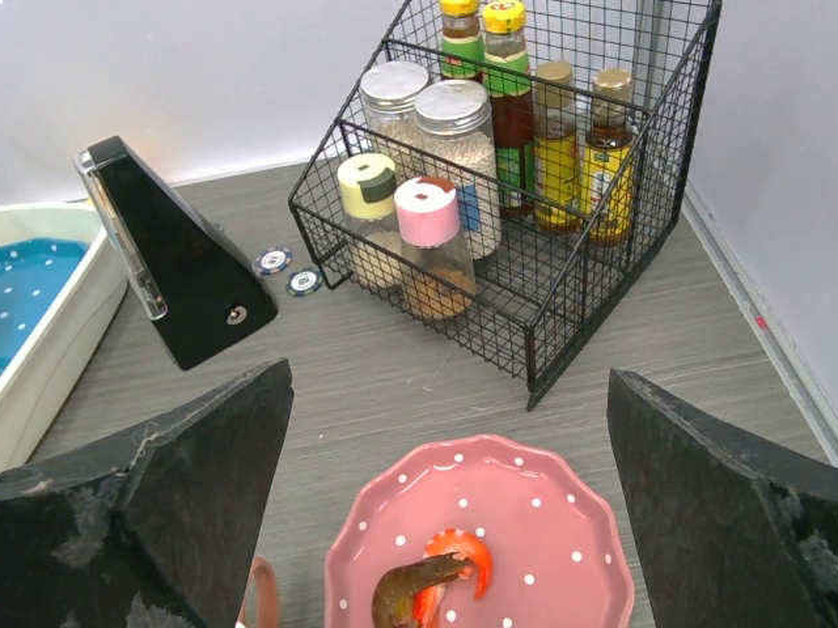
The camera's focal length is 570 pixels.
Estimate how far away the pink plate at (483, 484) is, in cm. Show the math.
True size: about 18.6 cm
Edges: (341, 531), (617, 531)
Size in pixels = 617 - 341 = 276 px
Depth = focal length * true size / size in pixels = 570 * 18.6 / 276 = 38.4 cm
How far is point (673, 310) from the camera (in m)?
0.50
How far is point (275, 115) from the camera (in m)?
0.72
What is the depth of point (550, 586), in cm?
36.2
